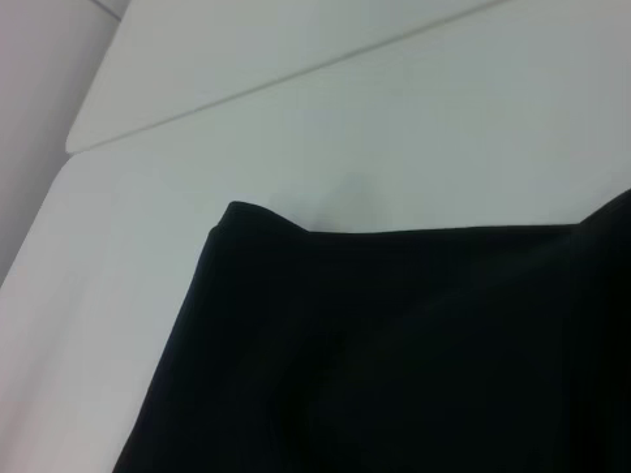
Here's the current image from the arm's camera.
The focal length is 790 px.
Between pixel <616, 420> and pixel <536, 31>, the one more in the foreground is pixel <616, 420>.
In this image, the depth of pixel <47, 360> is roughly 575 mm.
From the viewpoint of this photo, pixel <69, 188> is 713 mm away.
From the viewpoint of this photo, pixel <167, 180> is 573 mm away.
